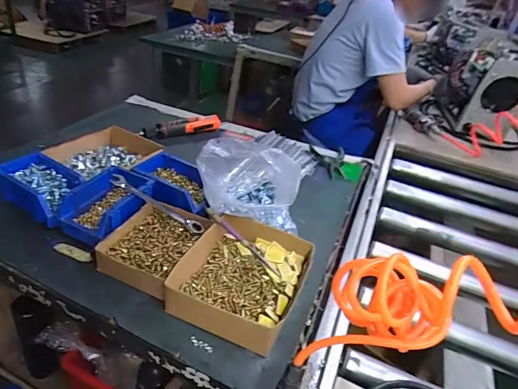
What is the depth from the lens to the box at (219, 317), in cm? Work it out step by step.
Edge pixels: (180, 259), (291, 310)
Actual span across the line of sight ≈ 19.2 cm
Span in the image = √((291 - 180)² + (310 - 259)²) = 122 px
Focal length ≈ 380 px
Distance from the camera = focal length × actual span / span in the image = 380 × 19.2 / 122 = 59.8 cm
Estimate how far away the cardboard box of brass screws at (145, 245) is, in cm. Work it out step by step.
Edge pixels: (173, 206), (124, 283)
Actual span across the line of sight ≈ 15.5 cm
Span in the image = √((173 - 124)² + (283 - 206)²) = 91 px
Distance from the camera = focal length × actual span / span in the image = 380 × 15.5 / 91 = 64.7 cm
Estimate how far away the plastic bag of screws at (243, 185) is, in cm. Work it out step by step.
Edge pixels: (195, 161), (299, 189)
Actual span across the line of sight ≈ 19.0 cm
Span in the image = √((299 - 195)² + (189 - 161)²) = 108 px
Distance from the camera = focal length × actual span / span in the image = 380 × 19.0 / 108 = 66.9 cm
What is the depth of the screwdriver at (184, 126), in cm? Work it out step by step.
Edge pixels: (138, 133), (220, 121)
Actual span across the line of sight ≈ 22.8 cm
Span in the image = √((220 - 138)² + (133 - 121)²) = 83 px
Distance from the camera = focal length × actual span / span in the image = 380 × 22.8 / 83 = 104.4 cm
